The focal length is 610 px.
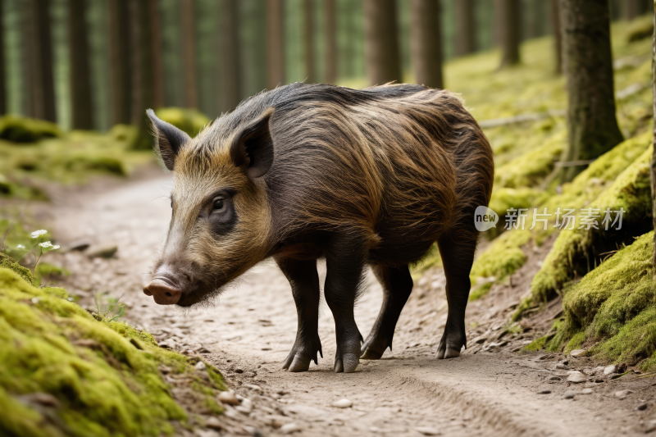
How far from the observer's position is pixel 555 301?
18.2 feet

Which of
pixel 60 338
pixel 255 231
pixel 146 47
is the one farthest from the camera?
pixel 146 47

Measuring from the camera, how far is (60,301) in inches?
127

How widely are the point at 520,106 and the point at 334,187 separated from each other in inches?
344

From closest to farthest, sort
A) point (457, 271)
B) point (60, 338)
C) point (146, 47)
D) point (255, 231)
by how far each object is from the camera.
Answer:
point (60, 338), point (255, 231), point (457, 271), point (146, 47)

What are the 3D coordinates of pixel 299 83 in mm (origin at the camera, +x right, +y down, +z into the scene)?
(-239, -1143, 5160)

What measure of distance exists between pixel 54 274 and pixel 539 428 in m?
5.63

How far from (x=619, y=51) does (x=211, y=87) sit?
37.7 m

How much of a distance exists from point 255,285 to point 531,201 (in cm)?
378

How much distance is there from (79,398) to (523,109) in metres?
10.8

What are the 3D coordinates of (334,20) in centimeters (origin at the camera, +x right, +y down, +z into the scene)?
(30, -858, 2652)

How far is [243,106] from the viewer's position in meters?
5.04

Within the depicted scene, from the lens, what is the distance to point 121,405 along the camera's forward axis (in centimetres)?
252

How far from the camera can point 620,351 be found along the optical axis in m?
4.23

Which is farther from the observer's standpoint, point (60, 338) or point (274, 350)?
point (274, 350)

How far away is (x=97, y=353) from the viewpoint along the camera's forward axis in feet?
9.44

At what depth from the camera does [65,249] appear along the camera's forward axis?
8070 millimetres

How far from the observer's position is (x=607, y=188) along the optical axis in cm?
602

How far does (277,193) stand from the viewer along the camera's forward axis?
4.62 meters

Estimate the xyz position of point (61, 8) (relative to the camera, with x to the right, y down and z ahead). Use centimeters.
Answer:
(-1889, -1485, 4322)

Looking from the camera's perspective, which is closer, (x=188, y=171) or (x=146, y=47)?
(x=188, y=171)

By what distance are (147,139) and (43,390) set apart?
61.9ft

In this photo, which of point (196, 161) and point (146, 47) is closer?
point (196, 161)
